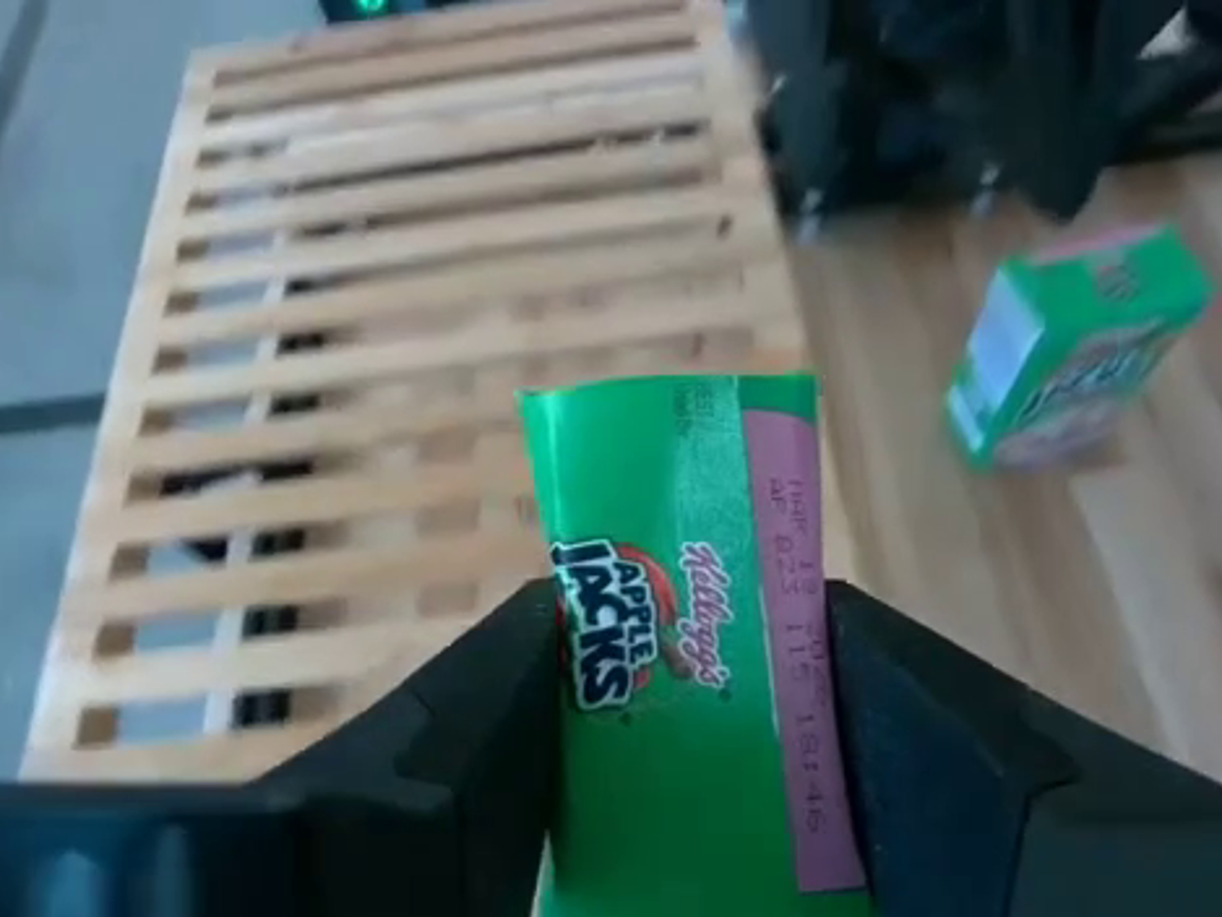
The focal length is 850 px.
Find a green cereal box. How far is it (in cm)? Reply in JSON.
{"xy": [1095, 300], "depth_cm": 33.7}
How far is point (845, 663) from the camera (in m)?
0.091
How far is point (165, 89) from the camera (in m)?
2.067
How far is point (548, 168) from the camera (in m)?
0.335
